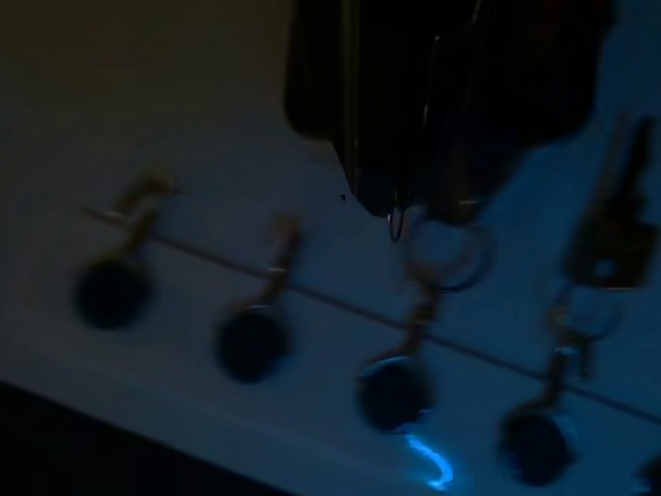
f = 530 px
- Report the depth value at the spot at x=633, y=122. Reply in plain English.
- 0.143 meters.
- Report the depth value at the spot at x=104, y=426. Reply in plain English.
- 0.153 meters.
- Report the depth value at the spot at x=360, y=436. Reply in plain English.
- 0.150 meters.
